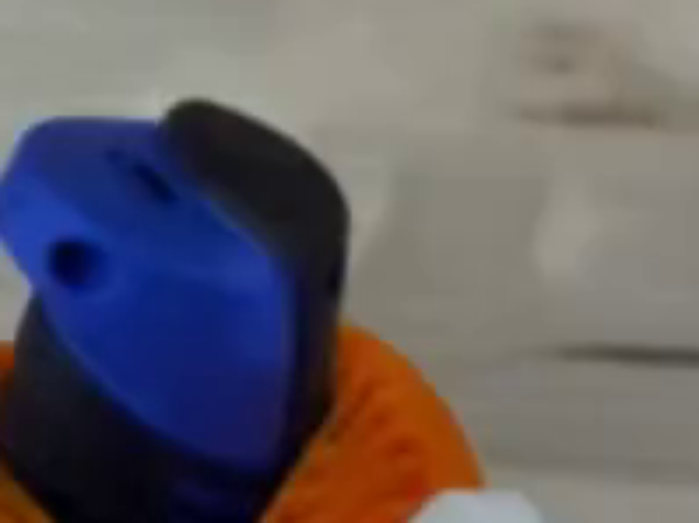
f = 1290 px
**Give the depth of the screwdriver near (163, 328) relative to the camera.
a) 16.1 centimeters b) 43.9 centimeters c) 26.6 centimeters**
a)

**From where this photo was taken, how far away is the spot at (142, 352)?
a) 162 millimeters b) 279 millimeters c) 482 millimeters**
a)

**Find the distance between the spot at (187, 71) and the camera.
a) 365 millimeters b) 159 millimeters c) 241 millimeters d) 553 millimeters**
a)

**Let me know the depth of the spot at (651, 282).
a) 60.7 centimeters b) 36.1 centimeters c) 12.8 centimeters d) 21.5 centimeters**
b)

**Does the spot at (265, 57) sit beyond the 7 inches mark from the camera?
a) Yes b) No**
a)

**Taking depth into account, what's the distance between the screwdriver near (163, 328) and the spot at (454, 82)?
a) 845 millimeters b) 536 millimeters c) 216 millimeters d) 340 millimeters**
c)

